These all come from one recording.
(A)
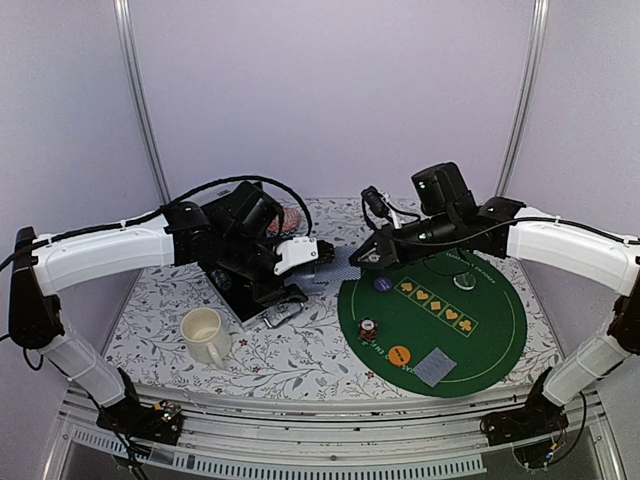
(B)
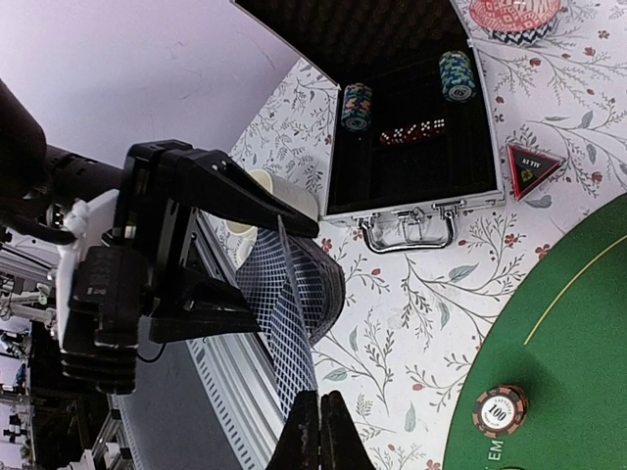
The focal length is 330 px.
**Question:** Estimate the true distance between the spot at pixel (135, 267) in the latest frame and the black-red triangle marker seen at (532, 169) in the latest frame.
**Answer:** 13.2 inches

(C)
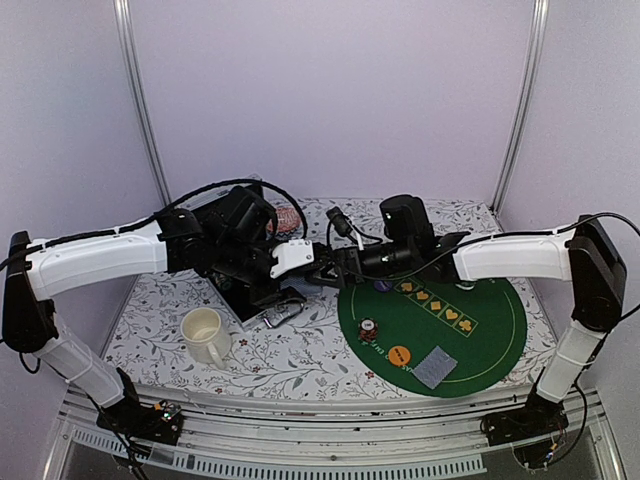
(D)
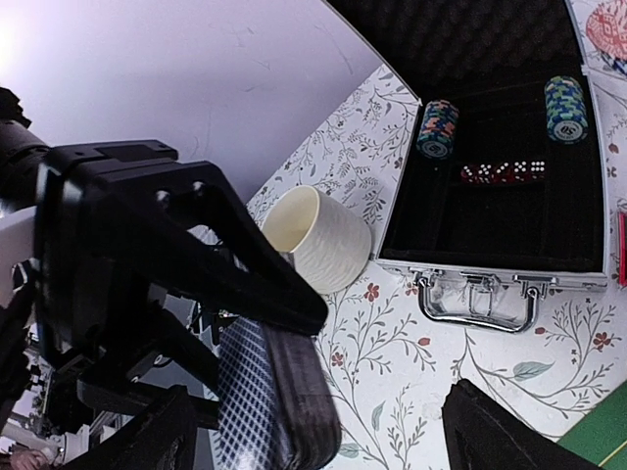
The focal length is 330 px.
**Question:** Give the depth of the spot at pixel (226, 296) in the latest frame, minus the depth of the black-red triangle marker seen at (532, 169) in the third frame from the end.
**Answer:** -7.4 inches

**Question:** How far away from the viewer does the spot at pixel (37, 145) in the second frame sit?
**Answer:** 4.9 inches

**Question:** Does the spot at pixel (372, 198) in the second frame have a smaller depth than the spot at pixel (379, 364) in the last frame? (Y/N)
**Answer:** N

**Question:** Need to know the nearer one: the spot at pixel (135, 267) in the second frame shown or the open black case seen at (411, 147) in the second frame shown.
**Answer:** the spot at pixel (135, 267) in the second frame shown

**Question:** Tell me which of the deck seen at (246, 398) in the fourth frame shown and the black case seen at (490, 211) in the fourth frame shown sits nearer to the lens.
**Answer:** the deck

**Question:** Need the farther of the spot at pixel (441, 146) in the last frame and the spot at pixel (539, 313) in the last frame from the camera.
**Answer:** the spot at pixel (441, 146) in the last frame

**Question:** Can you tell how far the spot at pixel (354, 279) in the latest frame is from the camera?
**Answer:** 13.8 inches

